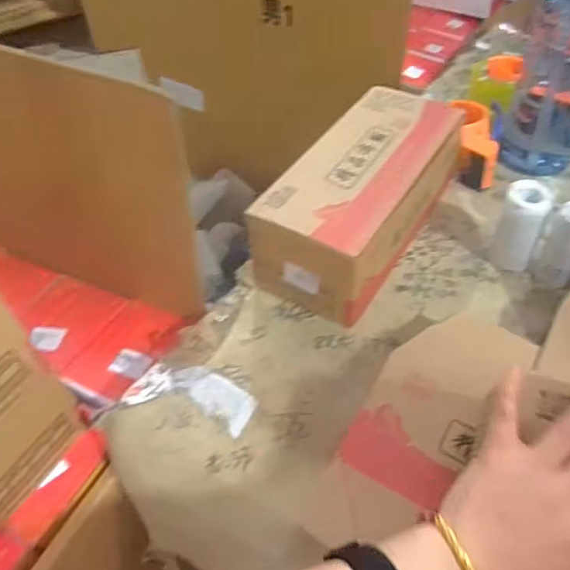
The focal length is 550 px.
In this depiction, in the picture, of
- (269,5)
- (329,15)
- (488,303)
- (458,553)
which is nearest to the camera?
(458,553)

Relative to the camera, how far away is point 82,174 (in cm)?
62.7

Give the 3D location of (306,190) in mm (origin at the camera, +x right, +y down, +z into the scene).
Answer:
(25, -100, 585)

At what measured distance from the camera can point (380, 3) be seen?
1.053 meters

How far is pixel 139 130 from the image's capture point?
595 mm

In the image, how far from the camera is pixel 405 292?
2.098ft

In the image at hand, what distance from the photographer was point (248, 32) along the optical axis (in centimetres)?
115.9

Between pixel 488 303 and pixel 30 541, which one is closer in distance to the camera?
pixel 30 541

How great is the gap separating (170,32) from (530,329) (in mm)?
975

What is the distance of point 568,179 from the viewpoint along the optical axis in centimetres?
79.6

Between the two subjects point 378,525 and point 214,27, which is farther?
point 214,27

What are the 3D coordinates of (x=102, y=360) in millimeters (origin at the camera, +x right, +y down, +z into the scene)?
(-205, 87, 650)

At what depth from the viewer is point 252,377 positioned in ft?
1.838

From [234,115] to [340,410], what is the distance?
0.856m

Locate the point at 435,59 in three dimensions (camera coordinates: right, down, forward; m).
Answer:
(0.358, -0.530, 1.265)

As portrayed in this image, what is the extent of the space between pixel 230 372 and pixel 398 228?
0.780 feet

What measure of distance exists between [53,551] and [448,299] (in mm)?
465

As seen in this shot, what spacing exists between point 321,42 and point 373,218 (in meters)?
0.713

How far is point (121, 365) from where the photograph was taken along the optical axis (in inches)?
25.21

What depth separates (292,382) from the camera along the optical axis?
1.828ft

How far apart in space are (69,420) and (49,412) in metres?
0.033

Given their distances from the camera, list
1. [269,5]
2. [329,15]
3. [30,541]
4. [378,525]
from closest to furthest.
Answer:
[378,525], [30,541], [269,5], [329,15]

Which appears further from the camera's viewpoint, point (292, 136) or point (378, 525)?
point (292, 136)
